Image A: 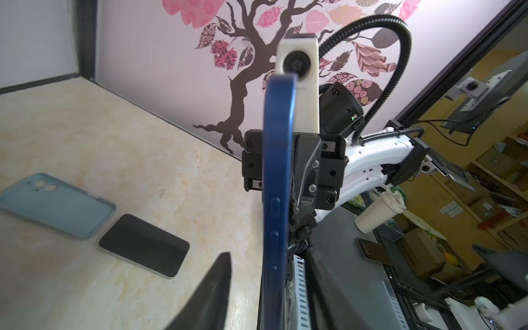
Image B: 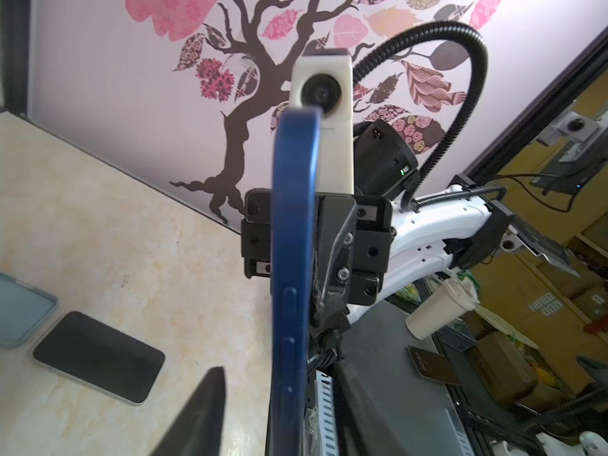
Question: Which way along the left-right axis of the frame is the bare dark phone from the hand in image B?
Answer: left

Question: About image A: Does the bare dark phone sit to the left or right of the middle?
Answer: left

